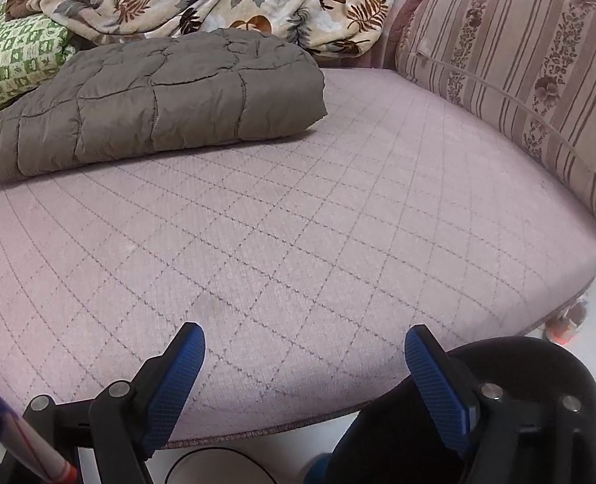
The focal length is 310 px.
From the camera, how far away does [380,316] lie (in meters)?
0.21

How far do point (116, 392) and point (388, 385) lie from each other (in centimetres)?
18.0

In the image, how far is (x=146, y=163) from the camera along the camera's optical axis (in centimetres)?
32.0

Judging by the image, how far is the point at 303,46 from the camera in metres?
0.63

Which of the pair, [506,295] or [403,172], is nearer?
[506,295]

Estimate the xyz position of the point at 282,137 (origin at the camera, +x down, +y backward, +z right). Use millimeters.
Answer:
(-133, -374, -20)

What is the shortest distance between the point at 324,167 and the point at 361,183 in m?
0.05

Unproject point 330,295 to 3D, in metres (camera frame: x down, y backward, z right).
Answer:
(0.038, -0.212, 0.023)

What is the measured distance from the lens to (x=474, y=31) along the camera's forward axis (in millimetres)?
468

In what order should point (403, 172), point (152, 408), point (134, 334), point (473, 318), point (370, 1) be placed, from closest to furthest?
1. point (152, 408)
2. point (134, 334)
3. point (473, 318)
4. point (403, 172)
5. point (370, 1)

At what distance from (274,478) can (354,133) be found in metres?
0.56

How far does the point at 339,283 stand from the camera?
0.718 feet

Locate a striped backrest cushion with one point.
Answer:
(554, 89)

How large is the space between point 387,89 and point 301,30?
0.25 m

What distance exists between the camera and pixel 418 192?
30.0 centimetres

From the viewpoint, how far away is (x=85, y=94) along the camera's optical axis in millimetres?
268

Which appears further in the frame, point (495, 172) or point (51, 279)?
point (495, 172)

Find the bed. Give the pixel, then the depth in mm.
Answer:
(289,228), 251 mm

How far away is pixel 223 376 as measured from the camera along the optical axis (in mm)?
172
